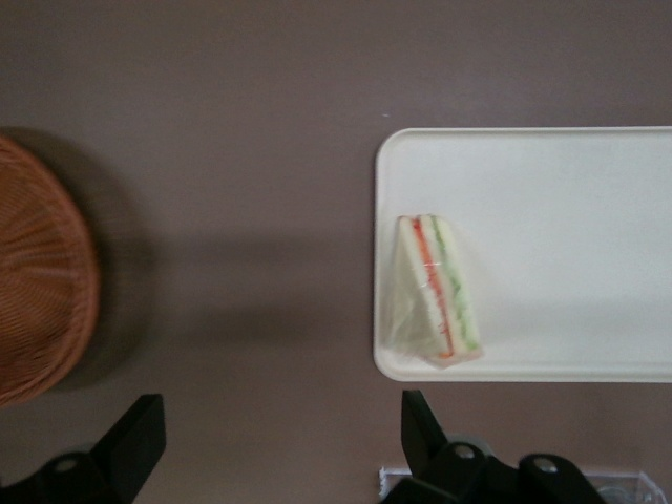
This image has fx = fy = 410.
<question>How far does the camera sit from point column 127, row 242? Tell me briefly.</question>
<answer>Depth: 437mm.</answer>
<question>Looking at this photo, what's the depth of point column 266, row 308? Tell me briefly.</question>
<answer>446mm or so.</answer>
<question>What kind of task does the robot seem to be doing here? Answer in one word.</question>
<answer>Sorting</answer>
<question>I want to know how far the tray seen at column 567, row 210 is from point column 254, row 386. Tell me briefly.</question>
<answer>386mm or so.</answer>
<question>How far from the camera would you say the tray seen at column 567, row 210 is? Tell me briefly.</question>
<answer>Depth: 411mm.</answer>
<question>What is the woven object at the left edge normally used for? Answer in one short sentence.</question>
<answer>It is normally used for holding or carrying things such as bread or fruit.</answer>
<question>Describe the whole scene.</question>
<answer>The camera looks down on a plain brownish-grey surface, with a wrapped sandwich lying on a white tray at the right. Part of a round reddish-brown woven basket is visible at the left edge. Two black gripper fingers reach in from the bottom, and part of a clear plastic object shows at the lower right.</answer>
